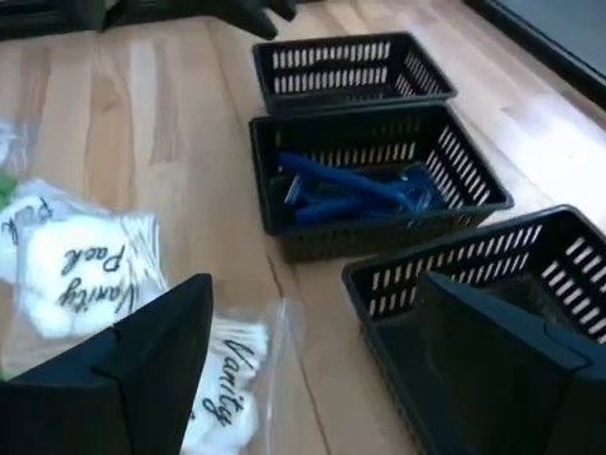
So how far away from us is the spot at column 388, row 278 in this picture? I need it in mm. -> 237 millimeters
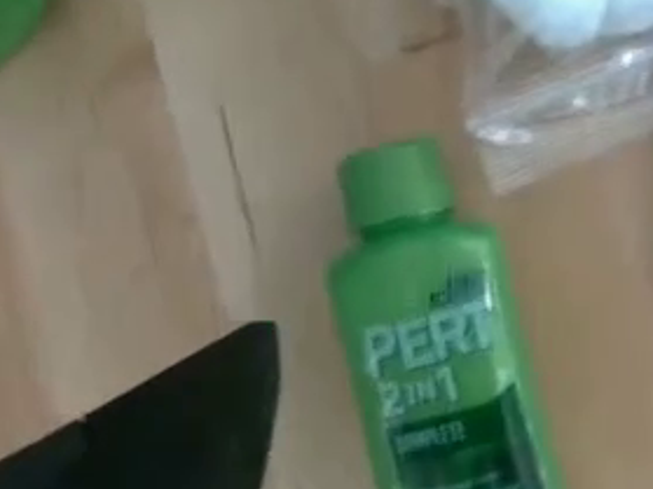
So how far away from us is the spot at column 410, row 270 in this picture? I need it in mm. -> 143 millimeters
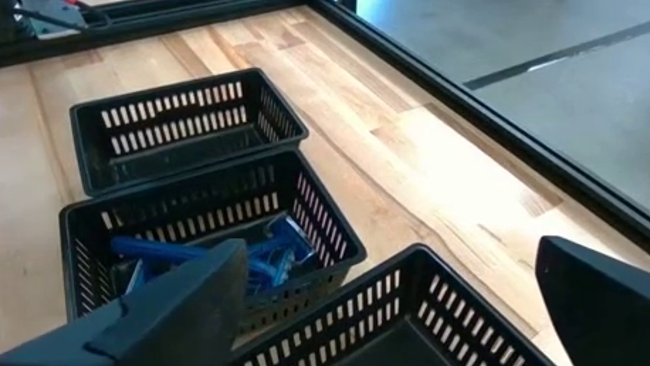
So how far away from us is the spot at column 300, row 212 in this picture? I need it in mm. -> 338 millimeters
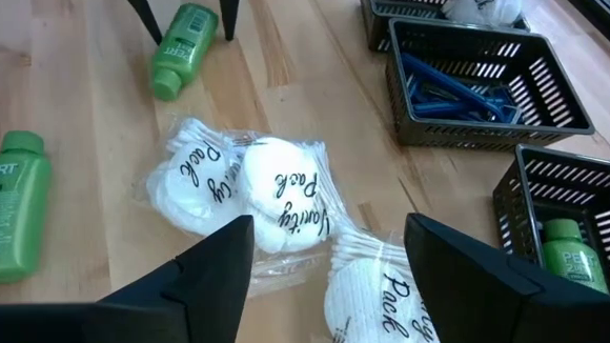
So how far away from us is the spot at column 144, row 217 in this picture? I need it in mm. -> 236 millimeters
